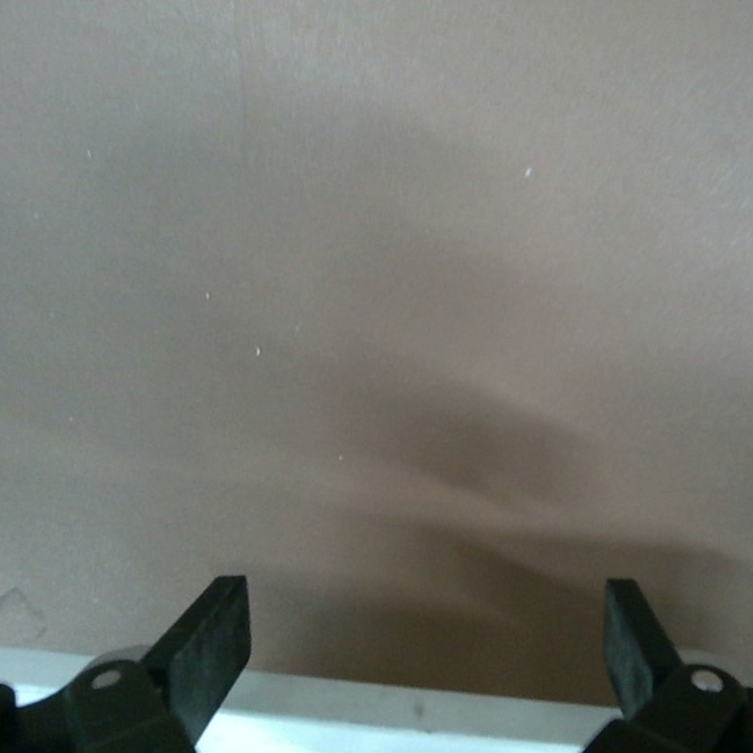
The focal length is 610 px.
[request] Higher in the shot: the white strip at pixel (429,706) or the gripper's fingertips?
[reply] the gripper's fingertips
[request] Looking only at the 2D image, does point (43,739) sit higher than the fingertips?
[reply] no
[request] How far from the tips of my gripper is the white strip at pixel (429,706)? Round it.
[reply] approximately 0.02 m
